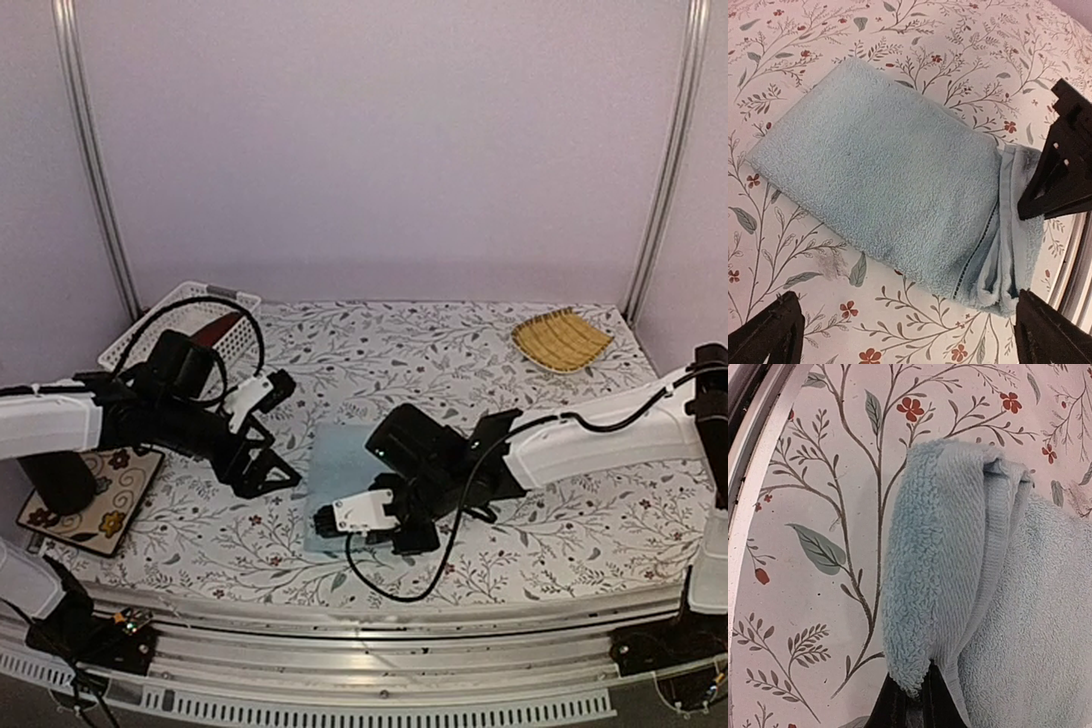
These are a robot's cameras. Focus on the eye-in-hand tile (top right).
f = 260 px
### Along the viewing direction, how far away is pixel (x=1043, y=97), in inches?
12.4 in.

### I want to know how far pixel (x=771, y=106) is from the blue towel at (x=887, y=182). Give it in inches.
5.8 in.

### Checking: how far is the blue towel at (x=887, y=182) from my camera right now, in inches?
8.5 in.

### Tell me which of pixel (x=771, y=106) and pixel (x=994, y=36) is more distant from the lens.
Pixel (x=994, y=36).

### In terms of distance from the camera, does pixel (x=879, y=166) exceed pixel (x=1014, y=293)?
Yes.

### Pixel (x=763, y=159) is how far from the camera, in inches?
8.1 in.

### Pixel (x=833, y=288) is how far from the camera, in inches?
7.6 in.

